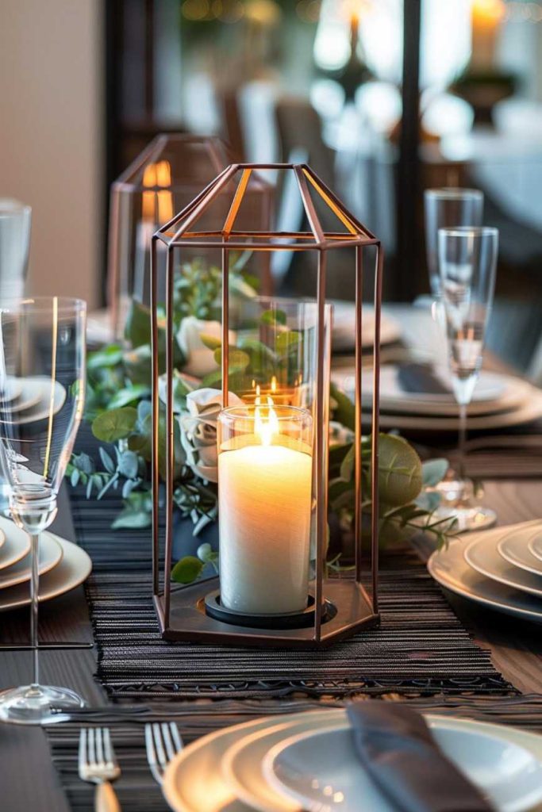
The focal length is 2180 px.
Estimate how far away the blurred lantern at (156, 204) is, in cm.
287.7
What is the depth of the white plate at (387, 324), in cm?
314.5
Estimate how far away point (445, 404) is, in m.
2.50
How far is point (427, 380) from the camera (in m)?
2.56
